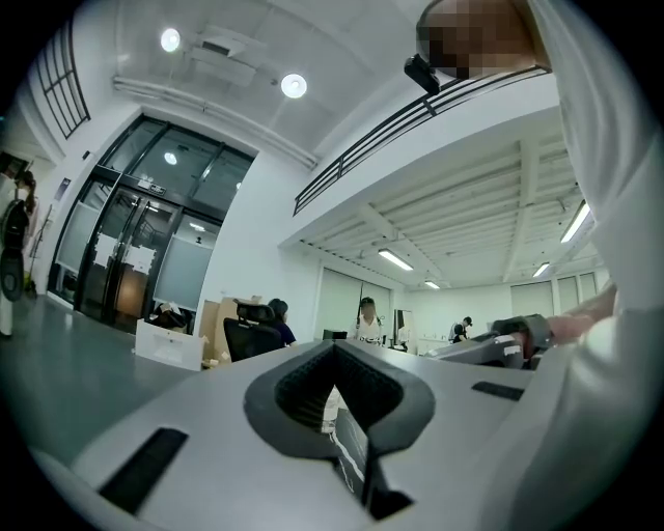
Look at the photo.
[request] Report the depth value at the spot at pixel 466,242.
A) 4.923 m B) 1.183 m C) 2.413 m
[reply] C
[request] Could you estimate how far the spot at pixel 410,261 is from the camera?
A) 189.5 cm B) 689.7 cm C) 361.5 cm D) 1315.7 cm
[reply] C
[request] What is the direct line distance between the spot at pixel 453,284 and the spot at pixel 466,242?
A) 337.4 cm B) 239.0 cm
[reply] A
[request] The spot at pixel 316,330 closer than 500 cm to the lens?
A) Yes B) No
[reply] A
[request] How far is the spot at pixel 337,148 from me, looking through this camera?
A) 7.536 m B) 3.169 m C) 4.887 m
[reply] B
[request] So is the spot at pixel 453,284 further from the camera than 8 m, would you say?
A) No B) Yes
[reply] A
